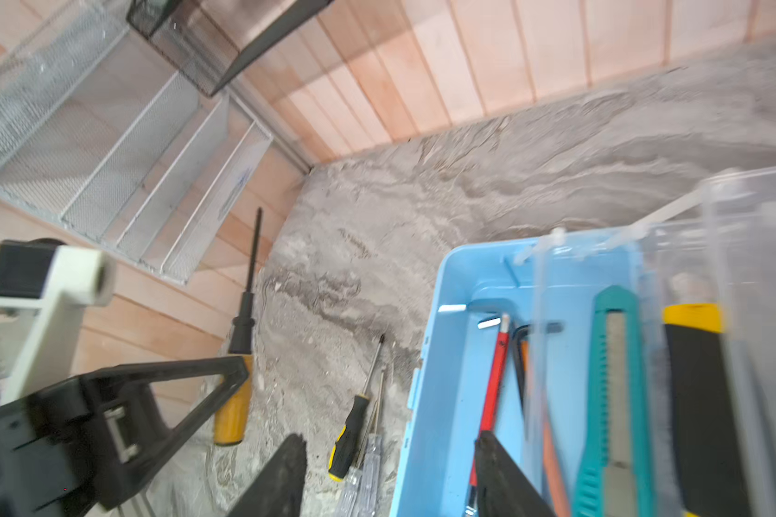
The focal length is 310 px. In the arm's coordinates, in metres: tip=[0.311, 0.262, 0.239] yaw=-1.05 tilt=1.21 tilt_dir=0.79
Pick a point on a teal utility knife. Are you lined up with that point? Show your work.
Teal utility knife: at (610, 408)
Going straight down, the gripper lands at: (545, 495)
Gap right in the picture: about 0.062 m
Gap up in the picture: about 0.032 m
Picture right, in the arm's axes = (cos(yaw), sin(yaw)) = (cos(-1.05), sin(-1.05)) = (0.498, -0.867)
Picture up, in the arm's axes = (-sin(yaw), cos(yaw)) = (0.867, 0.498)
Move = gap right * picture right + gap up * picture up = 0.062 * (0.498, -0.867) + 0.032 * (0.867, 0.498) = (0.059, -0.038) m
Goal = tip + move = (0.311, 0.262) + (0.059, -0.038) = (0.370, 0.224) m
Length of the move = sqrt(0.059^2 + (-0.038)^2) = 0.070 m
Lined up (within 0.02 m)? 0.070 >= 0.02, so no
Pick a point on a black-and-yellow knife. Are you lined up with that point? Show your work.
Black-and-yellow knife: at (698, 434)
Going straight down, the gripper lands at: (545, 495)
Gap right in the picture: about 0.093 m
Gap up in the picture: about 0.015 m
Picture right, in the arm's axes = (cos(yaw), sin(yaw)) = (cos(-1.05), sin(-1.05)) = (0.498, -0.867)
Picture up, in the arm's axes = (-sin(yaw), cos(yaw)) = (0.867, 0.498)
Move = gap right * picture right + gap up * picture up = 0.093 * (0.498, -0.867) + 0.015 * (0.867, 0.498) = (0.059, -0.073) m
Goal = tip + move = (0.311, 0.262) + (0.059, -0.073) = (0.370, 0.189) m
Length of the move = sqrt(0.059^2 + (-0.073)^2) = 0.094 m
Lined up (within 0.02 m)? 0.094 >= 0.02, so no
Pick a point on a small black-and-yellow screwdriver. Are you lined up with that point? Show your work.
Small black-and-yellow screwdriver: at (349, 438)
Going straight down, the gripper lands at: (545, 495)
Gap right in the picture: about -0.184 m
Gap up in the picture: about 0.057 m
Picture right, in the arm's axes = (cos(yaw), sin(yaw)) = (cos(-1.05), sin(-1.05)) = (0.498, -0.867)
Picture up, in the arm's axes = (-sin(yaw), cos(yaw)) = (0.867, 0.498)
Move = gap right * picture right + gap up * picture up = -0.184 * (0.498, -0.867) + 0.057 * (0.867, 0.498) = (-0.042, 0.188) m
Goal = tip + move = (0.311, 0.262) + (-0.042, 0.188) = (0.269, 0.450) m
Length of the move = sqrt((-0.042)^2 + 0.188^2) = 0.193 m
Lined up (within 0.02 m)? 0.193 >= 0.02, so no
